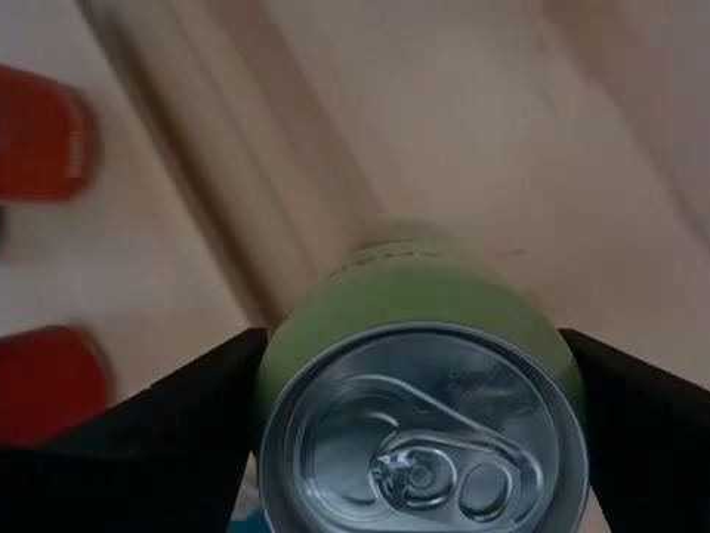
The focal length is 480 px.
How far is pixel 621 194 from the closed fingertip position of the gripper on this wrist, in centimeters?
14.9

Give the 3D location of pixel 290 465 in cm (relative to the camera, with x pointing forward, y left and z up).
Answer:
(8.0, 1.1, -3.3)

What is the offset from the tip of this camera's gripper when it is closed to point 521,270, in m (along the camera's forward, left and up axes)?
(0.113, -0.065, 0.018)

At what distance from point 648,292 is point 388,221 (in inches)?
4.84

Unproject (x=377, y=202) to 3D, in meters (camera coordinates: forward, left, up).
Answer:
(0.245, -0.012, 0.033)

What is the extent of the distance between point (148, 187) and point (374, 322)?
0.663 feet

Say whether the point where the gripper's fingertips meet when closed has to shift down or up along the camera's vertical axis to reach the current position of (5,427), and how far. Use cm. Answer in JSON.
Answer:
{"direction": "down", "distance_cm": 5.1}

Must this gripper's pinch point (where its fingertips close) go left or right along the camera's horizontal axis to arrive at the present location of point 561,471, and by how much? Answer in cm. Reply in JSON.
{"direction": "right", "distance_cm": 2.1}

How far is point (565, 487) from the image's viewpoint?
0.078 meters

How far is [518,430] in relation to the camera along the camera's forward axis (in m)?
0.077

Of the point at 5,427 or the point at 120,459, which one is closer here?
the point at 120,459

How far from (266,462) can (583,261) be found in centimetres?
18.1

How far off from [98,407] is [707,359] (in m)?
0.294

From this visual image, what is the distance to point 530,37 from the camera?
212mm

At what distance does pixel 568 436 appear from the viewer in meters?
0.077

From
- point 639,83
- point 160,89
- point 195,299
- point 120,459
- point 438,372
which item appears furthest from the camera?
point 160,89

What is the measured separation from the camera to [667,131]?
19.6 cm

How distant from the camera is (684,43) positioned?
19.1 cm

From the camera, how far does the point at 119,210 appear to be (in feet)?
0.819

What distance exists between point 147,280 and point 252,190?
0.074 m

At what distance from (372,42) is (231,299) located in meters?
0.144

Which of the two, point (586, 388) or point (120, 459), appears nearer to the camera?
point (120, 459)

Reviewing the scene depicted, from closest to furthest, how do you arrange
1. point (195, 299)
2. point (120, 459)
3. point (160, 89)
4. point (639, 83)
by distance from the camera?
1. point (120, 459)
2. point (639, 83)
3. point (195, 299)
4. point (160, 89)

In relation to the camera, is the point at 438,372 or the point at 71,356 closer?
the point at 438,372

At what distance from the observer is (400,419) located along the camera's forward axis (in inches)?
3.06

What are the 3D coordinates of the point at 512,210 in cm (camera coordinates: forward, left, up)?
(22.2, -7.4, 2.6)

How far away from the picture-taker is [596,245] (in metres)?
0.210
